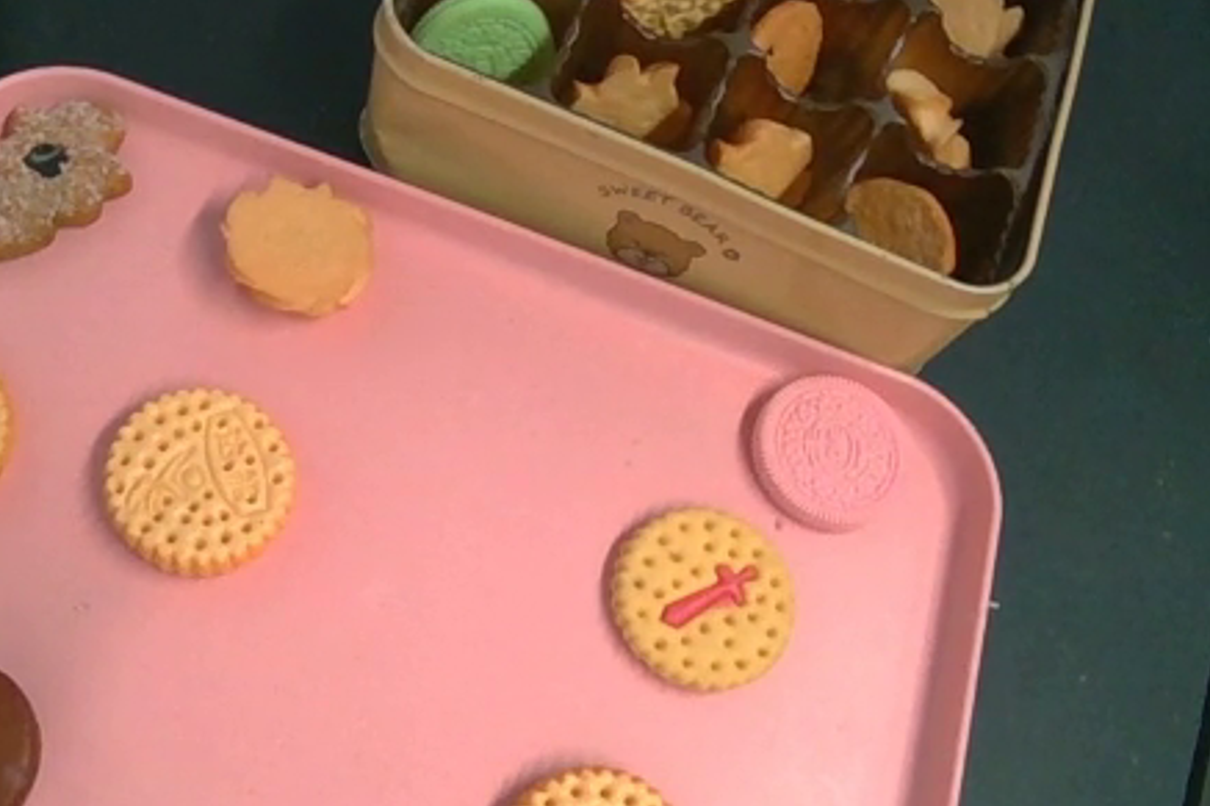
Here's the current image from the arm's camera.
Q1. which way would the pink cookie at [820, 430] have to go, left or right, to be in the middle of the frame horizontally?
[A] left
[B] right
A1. A

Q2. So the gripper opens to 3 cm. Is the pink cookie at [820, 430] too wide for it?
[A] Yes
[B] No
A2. A

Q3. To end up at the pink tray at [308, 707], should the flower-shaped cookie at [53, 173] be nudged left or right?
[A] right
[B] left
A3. A

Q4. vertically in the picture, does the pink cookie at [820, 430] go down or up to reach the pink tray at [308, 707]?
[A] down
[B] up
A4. A

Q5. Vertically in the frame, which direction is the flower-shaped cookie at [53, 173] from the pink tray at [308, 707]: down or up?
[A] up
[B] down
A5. A

